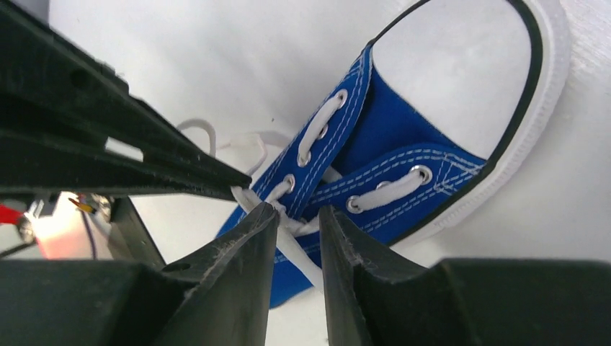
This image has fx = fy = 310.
In the left-right direction, the shoe @ [416, 138] is displaced from the claw by 5.0 centimeters right.
The gripper's remaining advance to be level with the shoe @ [416, 138] is 1.2 centimeters.
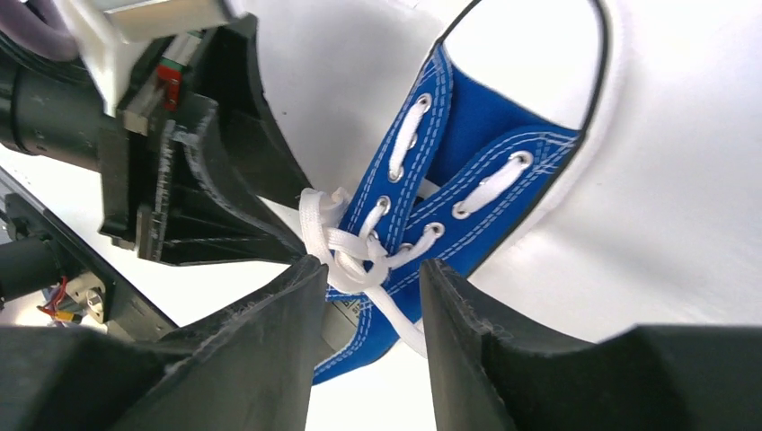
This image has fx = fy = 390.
In the left-right direction, the shoe @ [496, 120] is displaced from the claw by 5.3 centimeters right.
The gripper's remaining advance to be level with the shoe @ [496, 120] is 5.6 centimeters.
